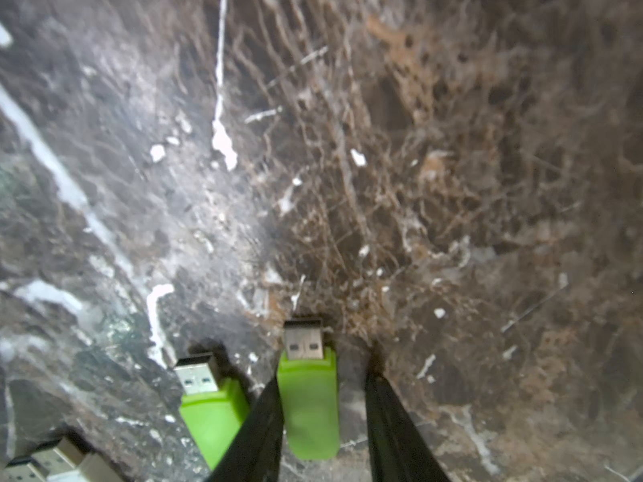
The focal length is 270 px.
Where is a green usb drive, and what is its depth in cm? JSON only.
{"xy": [307, 380], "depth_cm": 8.4}
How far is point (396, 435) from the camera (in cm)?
6.7
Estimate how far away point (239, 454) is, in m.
0.062
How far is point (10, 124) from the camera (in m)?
0.067
